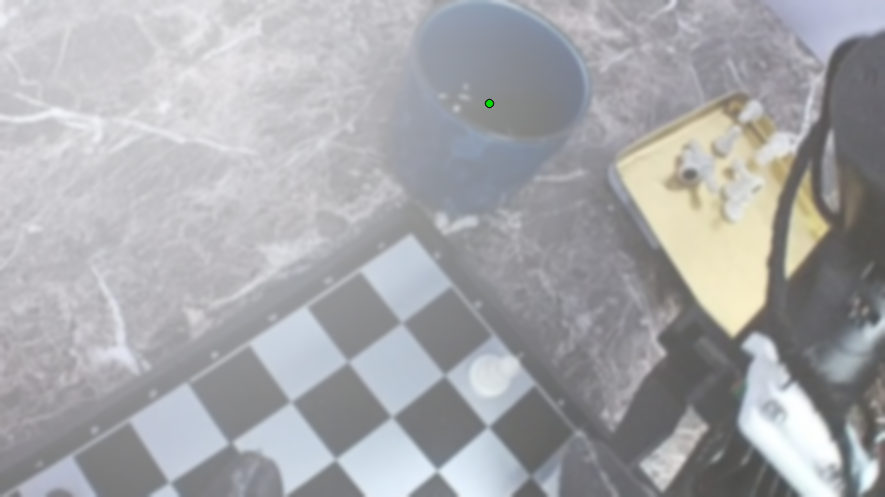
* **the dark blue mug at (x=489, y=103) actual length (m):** 0.117
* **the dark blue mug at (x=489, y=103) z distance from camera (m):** 0.349
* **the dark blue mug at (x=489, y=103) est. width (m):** 0.077
